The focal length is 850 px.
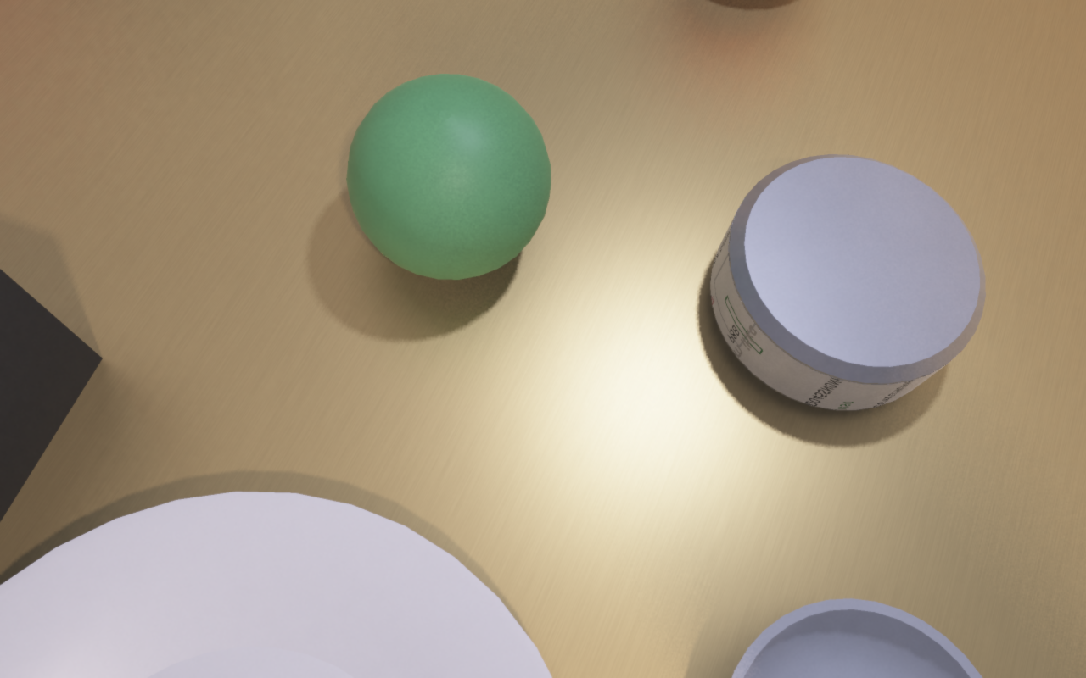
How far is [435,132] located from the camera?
9.83 inches

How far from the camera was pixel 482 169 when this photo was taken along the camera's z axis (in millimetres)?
251

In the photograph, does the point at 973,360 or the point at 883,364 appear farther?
the point at 973,360

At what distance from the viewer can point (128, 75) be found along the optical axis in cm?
33.2

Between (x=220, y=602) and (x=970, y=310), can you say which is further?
(x=970, y=310)

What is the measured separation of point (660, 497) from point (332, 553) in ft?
0.34

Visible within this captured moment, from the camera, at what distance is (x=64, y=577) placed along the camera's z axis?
9.53 inches

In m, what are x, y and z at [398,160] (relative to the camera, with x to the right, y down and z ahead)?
(-0.043, -0.052, 0.251)

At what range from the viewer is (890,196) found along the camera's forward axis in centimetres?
28.7

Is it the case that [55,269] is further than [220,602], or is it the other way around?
[55,269]

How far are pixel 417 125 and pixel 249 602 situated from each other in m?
0.15

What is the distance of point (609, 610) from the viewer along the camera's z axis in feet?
0.86

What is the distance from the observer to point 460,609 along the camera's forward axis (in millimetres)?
245

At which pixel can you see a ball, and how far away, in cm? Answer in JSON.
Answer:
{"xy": [449, 176], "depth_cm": 24.9}

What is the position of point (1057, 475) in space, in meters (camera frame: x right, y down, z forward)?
(0.174, 0.046, 0.288)

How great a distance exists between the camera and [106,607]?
0.801 feet

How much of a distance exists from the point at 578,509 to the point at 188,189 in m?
0.18

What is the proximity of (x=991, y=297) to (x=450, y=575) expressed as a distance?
0.22 m
